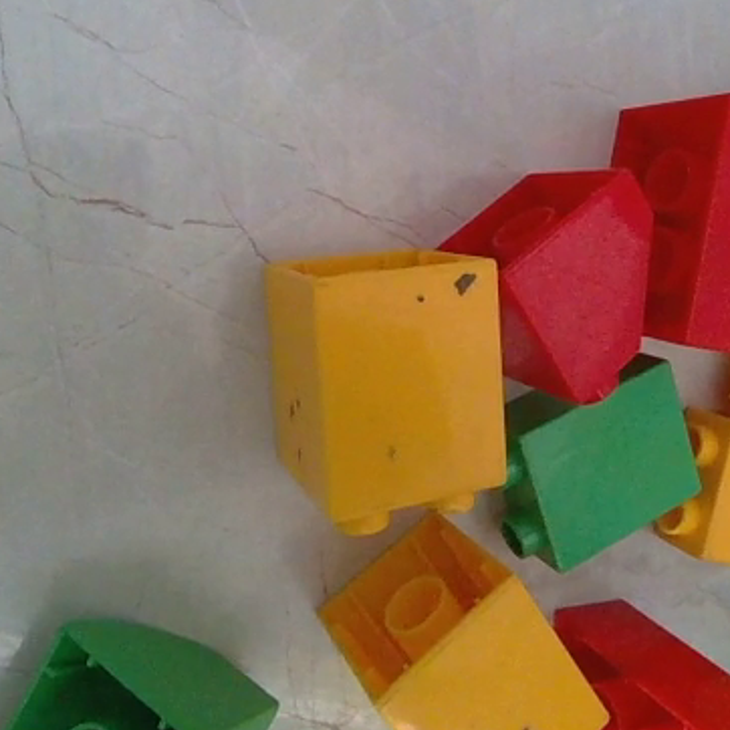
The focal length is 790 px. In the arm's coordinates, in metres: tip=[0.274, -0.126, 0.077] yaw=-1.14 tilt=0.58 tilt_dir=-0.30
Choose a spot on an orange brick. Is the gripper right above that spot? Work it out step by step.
Orange brick: pixel (462, 646)
Going straight down, the gripper lands at: (242, 437)
Offset right in the image: about 0.030 m
Offset up in the image: about -0.031 m
Image right, in the arm's axes = (cos(yaw), sin(yaw)) = (cos(-1.14), sin(-1.14)) = (0.418, -0.909)
Image up, in the arm's axes = (-sin(yaw), cos(yaw)) = (0.909, 0.418)
Move = offset right * image right + offset up * image up = 0.030 * (0.418, -0.909) + (-0.031) * (0.909, 0.418) = (-0.016, -0.040) m
New position = tip + move = (0.274, -0.126) + (-0.016, -0.040) = (0.258, -0.166) m
Length of the move = sqrt((-0.016)^2 + (-0.040)^2) = 0.043 m
Lined up (within 0.02 m)? 0.043 >= 0.02, so no
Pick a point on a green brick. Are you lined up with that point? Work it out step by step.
Green brick: pixel (138, 694)
Going straight down, the gripper lands at: (242, 437)
Offset right in the image: about -0.022 m
Offset up in the image: about -0.033 m
Image right, in the arm's axes = (cos(yaw), sin(yaw)) = (cos(-1.14), sin(-1.14)) = (0.418, -0.909)
Image up, in the arm's axes = (-sin(yaw), cos(yaw)) = (0.909, 0.418)
Move = offset right * image right + offset up * image up = -0.022 * (0.418, -0.909) + (-0.033) * (0.909, 0.418) = (-0.039, 0.006) m
New position = tip + move = (0.274, -0.126) + (-0.039, 0.006) = (0.235, -0.120) m
Length of the move = sqrt((-0.039)^2 + 0.006^2) = 0.039 m
Lined up (within 0.02 m)? 0.039 >= 0.02, so no
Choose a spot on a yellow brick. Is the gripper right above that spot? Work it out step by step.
Yellow brick: pixel (382, 384)
Going straight down, the gripper lands at: (242, 437)
Offset right in the image: about 0.014 m
Offset up in the image: about 0.014 m
Image right, in the arm's axes = (cos(yaw), sin(yaw)) = (cos(-1.14), sin(-1.14)) = (0.418, -0.909)
Image up, in the arm's axes = (-sin(yaw), cos(yaw)) = (0.909, 0.418)
Move = offset right * image right + offset up * image up = 0.014 * (0.418, -0.909) + 0.014 * (0.909, 0.418) = (0.019, -0.007) m
New position = tip + move = (0.274, -0.126) + (0.019, -0.007) = (0.293, -0.133) m
Length of the move = sqrt(0.019^2 + (-0.007)^2) = 0.02025 m
Lined up (within 0.02 m)? 0.02025 >= 0.02, so no
